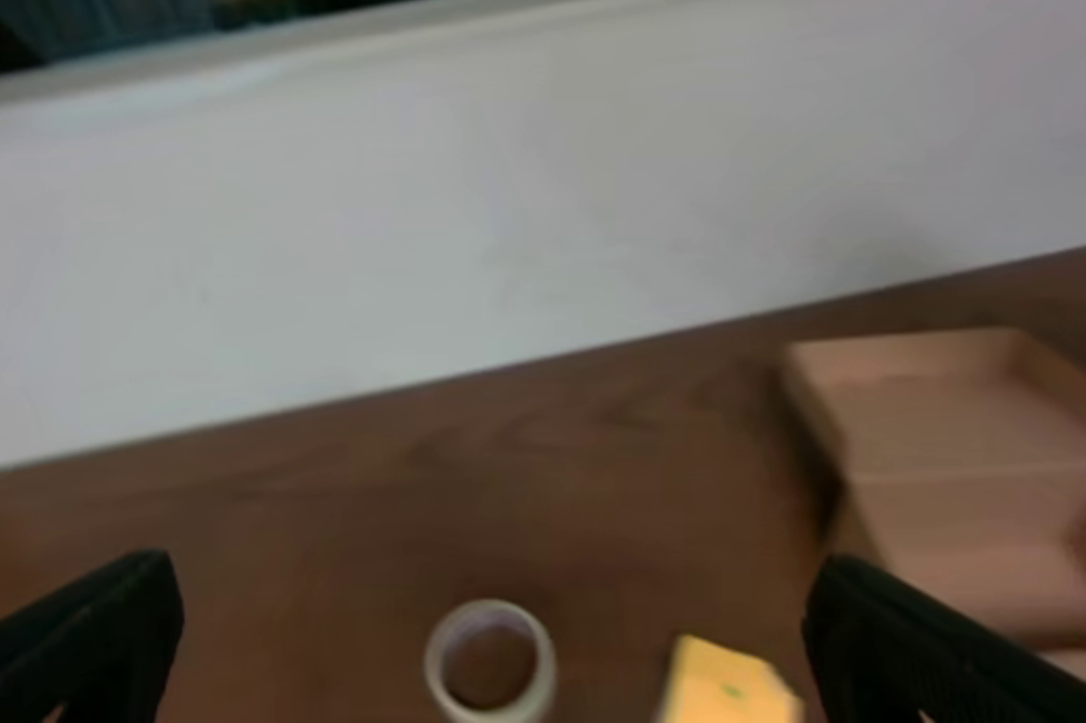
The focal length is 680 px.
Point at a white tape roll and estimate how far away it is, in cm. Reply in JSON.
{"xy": [485, 615], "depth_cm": 53.9}
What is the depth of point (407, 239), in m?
0.65
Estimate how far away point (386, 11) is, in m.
0.55
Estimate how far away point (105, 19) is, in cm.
52.5
